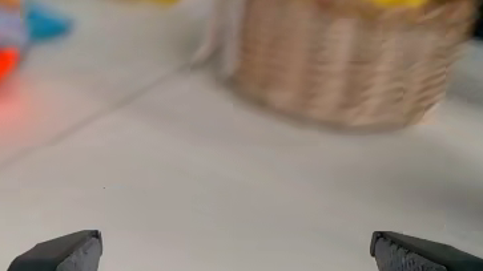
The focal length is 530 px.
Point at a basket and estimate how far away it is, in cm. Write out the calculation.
Position in the image: (350, 52)
Endpoints: (241, 16), (455, 61)
Apparent size = √((455 - 241)² + (61 - 16)²) = 219 px
Actual size ≈ 17.0 cm
Depth = focal length × actual size / apparent size = 530 × 17.0 / 219 = 41.1 cm
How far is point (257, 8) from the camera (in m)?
0.398
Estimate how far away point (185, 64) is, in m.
0.500
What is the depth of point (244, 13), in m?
0.414
